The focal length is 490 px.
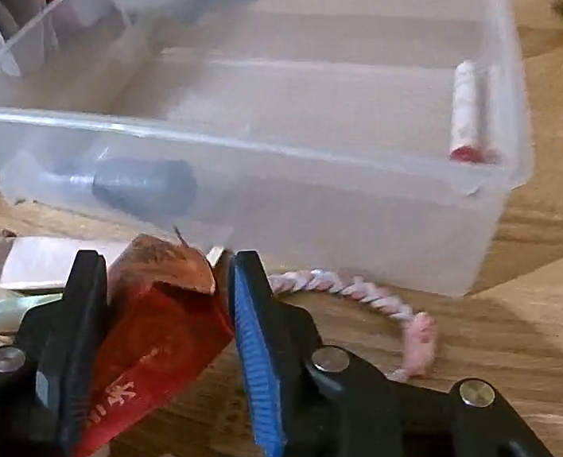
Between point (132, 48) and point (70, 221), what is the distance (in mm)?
147

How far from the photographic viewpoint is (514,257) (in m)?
0.194

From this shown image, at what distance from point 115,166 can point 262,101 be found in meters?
0.118

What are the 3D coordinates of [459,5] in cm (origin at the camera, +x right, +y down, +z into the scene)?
(10.5, -11.6, 24.2)

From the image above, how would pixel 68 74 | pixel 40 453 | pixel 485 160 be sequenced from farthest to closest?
1. pixel 68 74
2. pixel 485 160
3. pixel 40 453

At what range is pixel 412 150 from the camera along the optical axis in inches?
9.44

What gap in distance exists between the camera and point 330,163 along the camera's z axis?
14.7 cm

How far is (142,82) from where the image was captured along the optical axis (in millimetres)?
317

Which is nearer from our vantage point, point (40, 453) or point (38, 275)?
point (40, 453)

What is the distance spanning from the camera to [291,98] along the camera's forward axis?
0.919 ft

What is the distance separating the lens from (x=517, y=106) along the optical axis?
14.3cm

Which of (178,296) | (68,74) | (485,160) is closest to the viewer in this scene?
(178,296)

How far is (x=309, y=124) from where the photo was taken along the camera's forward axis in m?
0.265

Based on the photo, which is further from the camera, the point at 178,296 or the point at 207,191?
the point at 207,191

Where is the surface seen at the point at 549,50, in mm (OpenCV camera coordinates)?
(181, -103, 272)

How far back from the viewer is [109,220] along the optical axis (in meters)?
0.242

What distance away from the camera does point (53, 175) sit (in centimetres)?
21.9

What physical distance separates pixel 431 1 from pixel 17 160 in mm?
238

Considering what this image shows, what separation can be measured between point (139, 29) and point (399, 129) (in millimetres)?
201

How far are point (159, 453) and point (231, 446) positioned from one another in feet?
0.088

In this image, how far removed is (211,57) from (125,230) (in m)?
0.148

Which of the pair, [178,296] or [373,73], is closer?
[178,296]

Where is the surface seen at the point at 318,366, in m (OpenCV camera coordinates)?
(0.007, 0.025, 0.086)
